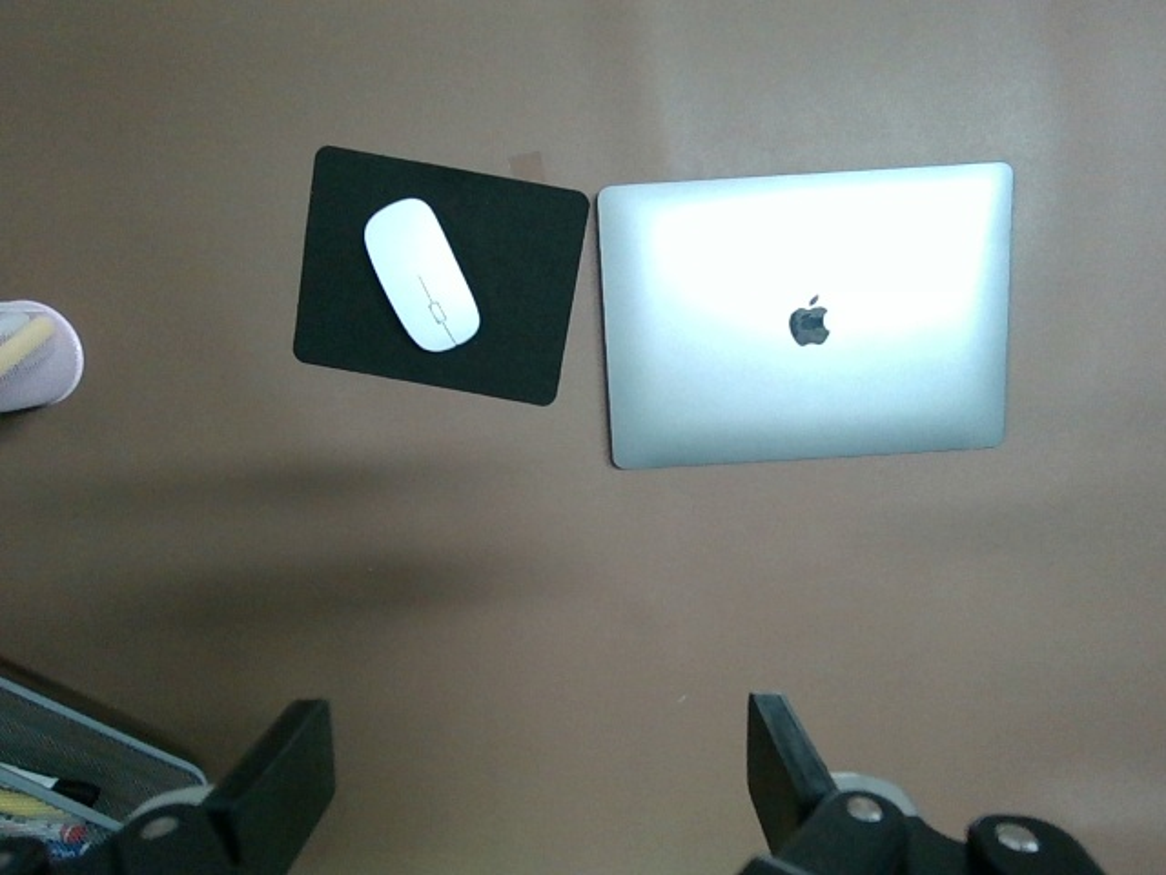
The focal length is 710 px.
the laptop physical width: 0.21 m
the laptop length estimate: 0.30 m
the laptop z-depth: 0.53 m
